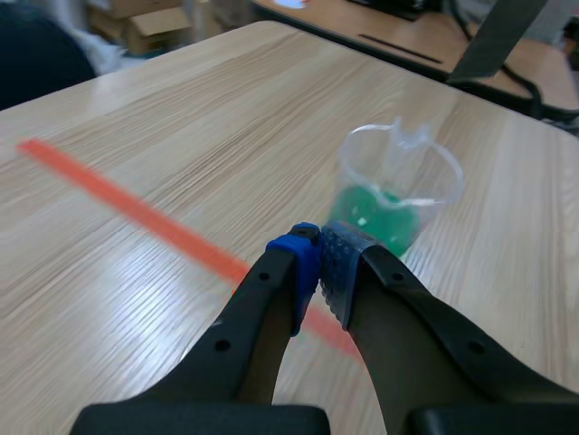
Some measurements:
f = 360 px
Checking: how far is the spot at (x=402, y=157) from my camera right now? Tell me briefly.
0.31 m or so.
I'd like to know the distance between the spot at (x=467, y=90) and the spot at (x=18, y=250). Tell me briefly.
Approximately 0.69 m.
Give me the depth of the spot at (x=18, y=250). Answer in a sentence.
The depth is 0.25 m.
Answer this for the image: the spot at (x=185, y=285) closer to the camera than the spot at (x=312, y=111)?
Yep
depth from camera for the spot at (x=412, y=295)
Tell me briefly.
Somewhere near 0.08 m.
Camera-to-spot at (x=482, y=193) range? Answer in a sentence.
I'd say 0.40 m.
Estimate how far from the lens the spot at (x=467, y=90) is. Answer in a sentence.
I'd say 0.63 m.
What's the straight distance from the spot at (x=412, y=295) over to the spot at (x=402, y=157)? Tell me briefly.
~0.25 m
